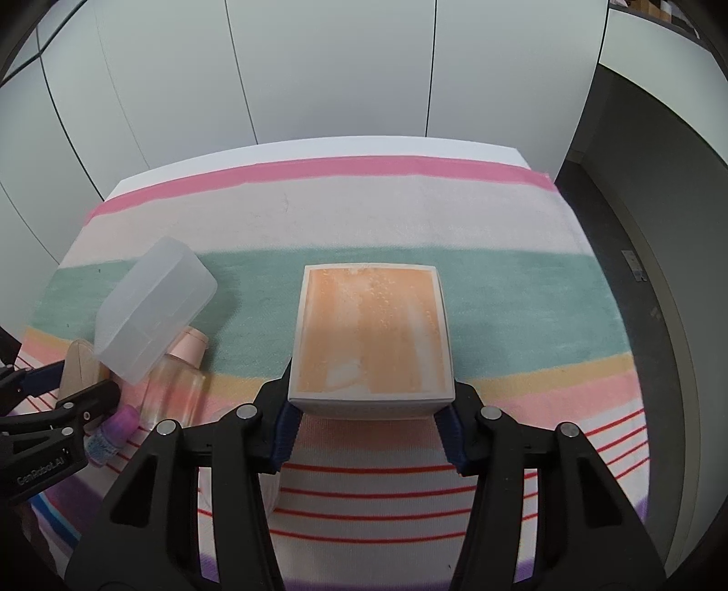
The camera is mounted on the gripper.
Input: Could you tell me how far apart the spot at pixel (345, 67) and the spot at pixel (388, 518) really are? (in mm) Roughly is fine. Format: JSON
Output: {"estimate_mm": 734}
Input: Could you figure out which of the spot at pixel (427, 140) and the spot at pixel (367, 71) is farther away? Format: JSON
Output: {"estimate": "spot at pixel (367, 71)"}
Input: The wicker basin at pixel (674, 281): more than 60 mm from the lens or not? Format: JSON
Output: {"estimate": null}
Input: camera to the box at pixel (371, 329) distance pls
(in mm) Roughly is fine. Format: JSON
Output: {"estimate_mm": 90}
